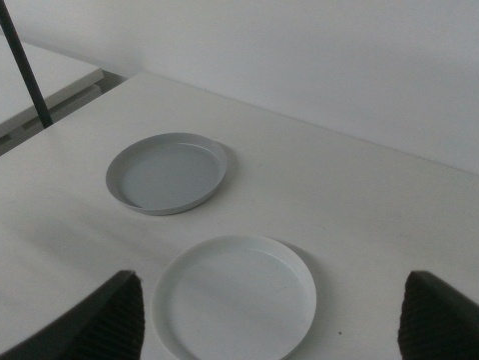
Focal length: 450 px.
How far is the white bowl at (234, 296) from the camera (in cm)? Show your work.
True span ≈ 18.6 cm
Edges: (153, 298), (316, 298)
Apparent span = 316 - 153 = 163 px
Distance = focal length * true span / apparent span = 450 * 18.6 / 163 = 51.3 cm
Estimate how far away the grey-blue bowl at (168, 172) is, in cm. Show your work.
True span ≈ 18.5 cm
Edges: (106, 174), (226, 174)
Apparent span = 226 - 106 = 120 px
Distance = focal length * true span / apparent span = 450 * 18.5 / 120 = 69.4 cm
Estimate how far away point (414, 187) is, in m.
0.643
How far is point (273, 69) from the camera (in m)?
0.761
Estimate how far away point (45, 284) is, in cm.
56.0
